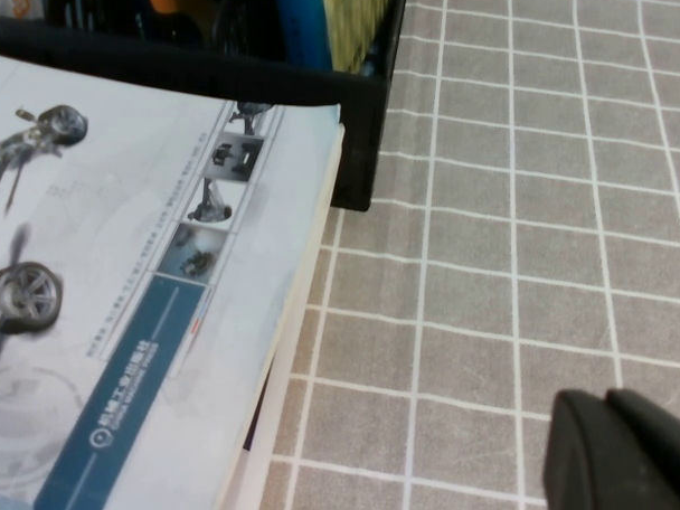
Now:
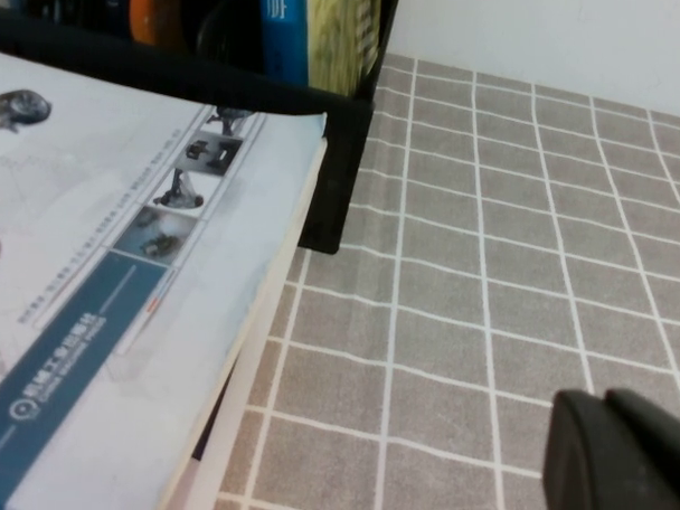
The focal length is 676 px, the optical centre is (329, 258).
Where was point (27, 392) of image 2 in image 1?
[101, 421]
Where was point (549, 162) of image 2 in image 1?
[588, 74]
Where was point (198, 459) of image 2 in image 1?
[248, 449]
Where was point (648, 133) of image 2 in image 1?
out of view
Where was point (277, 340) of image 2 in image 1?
[316, 308]
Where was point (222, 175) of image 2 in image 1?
[246, 181]
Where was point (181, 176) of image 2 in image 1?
[210, 185]
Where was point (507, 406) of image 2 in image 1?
[529, 353]
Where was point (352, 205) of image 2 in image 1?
[383, 153]
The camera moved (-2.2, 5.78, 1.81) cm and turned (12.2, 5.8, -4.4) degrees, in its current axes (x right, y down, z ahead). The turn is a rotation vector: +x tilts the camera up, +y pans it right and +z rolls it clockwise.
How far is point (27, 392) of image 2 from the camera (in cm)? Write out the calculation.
Match in image 1: (101, 421)
Lens distortion: small
Corrected for the turn = (101, 421) rotated by (-12.2, -5.8, 4.4) degrees = (-20, 572)
Parallax in y = 572 − 392 = 180 px
Pixels from centre = 572 − 258 = 314 px
Depth = (focal length × move down − pixels from centre × move ahead) / parallax = (676 × 5.78 − 314 × 1.81) / 180 = (3907.28 − 568.34) / 180 = 3338.94 / 180 = 18.5 cm
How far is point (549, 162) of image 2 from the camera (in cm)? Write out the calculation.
Match in image 1: (588, 74)
Lens distortion: small
Corrected for the turn = (588, 74) rotated by (-12.2, -5.8, 4.4) degrees = (513, 242)
Parallax in y = 242 − 162 = 80 px
Pixels from centre = 242 − 258 = -16 px
Depth = (focal length × move down − pixels from centre × move ahead) / parallax = (676 × 5.78 − (-16) × 1.81) / 80 = (3907.28 − (-28.96)) / 80 = 3936.24 / 80 = 49.2 cm
